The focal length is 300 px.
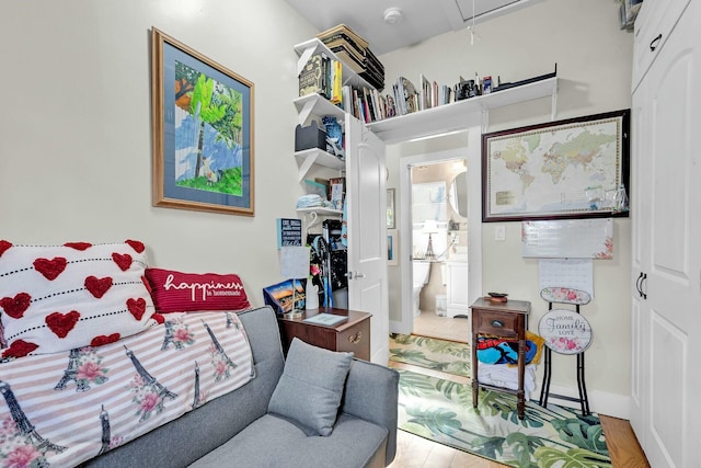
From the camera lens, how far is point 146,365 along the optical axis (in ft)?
3.34

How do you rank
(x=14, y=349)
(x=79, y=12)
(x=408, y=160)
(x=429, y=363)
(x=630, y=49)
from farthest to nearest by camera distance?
1. (x=408, y=160)
2. (x=429, y=363)
3. (x=630, y=49)
4. (x=79, y=12)
5. (x=14, y=349)

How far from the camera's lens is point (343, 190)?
94.7 inches

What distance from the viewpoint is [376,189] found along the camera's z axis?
8.48ft

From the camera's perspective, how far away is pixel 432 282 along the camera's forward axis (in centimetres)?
448

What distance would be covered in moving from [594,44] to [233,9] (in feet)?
7.72

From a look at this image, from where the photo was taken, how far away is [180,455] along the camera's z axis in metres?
1.02

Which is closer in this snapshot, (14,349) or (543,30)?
(14,349)

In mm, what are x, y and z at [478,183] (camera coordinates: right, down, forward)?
(1030, -407, 2391)

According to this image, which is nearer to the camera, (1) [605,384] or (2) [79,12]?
(2) [79,12]

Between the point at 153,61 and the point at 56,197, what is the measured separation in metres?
0.73

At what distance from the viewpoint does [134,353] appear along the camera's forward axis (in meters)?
1.01

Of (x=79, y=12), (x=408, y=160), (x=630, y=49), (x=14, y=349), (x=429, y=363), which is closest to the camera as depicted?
(x=14, y=349)

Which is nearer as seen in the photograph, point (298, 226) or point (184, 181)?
point (184, 181)

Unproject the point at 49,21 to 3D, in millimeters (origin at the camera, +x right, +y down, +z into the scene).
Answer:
(-1086, -767, 1069)

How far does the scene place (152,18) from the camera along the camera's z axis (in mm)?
1365

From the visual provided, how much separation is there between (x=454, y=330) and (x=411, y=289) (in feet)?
2.48

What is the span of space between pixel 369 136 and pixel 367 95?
39 centimetres

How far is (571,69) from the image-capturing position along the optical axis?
2070 mm

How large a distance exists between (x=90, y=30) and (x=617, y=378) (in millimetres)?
3378

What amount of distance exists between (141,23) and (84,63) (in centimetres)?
34

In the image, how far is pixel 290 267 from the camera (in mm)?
1837

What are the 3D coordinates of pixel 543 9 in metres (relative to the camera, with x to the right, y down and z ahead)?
(1.41, -1.64, 2.17)
